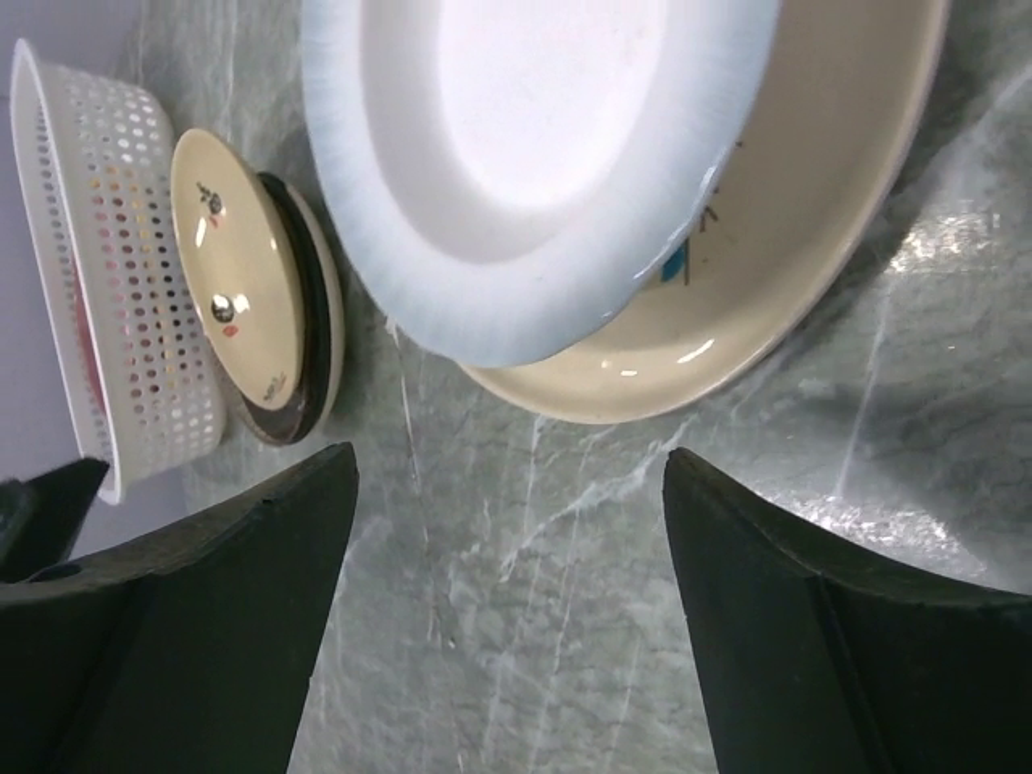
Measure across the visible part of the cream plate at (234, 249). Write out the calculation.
Real span ≈ 14.6 cm
Opposite edges: (198, 129), (281, 407)
Span in pixels = √((281 − 198)² + (407 − 129)²) = 290 px
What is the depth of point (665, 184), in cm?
12.8
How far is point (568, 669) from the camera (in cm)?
25.0
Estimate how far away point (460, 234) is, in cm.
20.0
